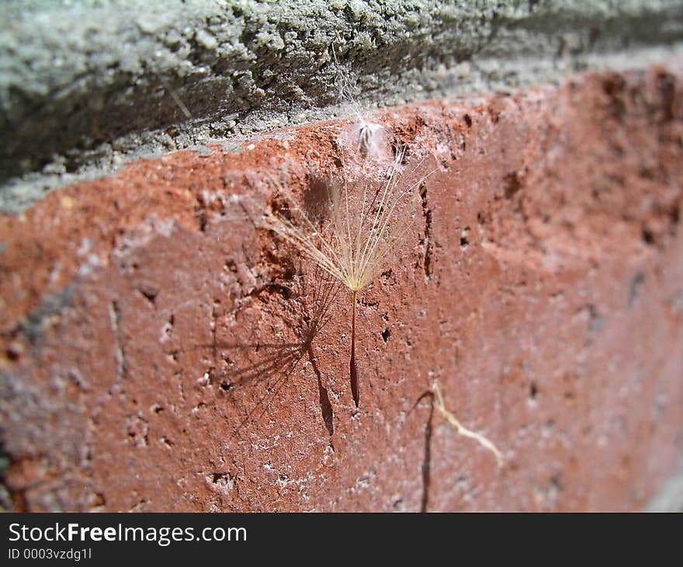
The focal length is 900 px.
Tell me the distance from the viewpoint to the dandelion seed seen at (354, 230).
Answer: Approx. 61mm
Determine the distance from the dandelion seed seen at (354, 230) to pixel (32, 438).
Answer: Approx. 24mm
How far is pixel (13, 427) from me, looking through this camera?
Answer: Approx. 48mm
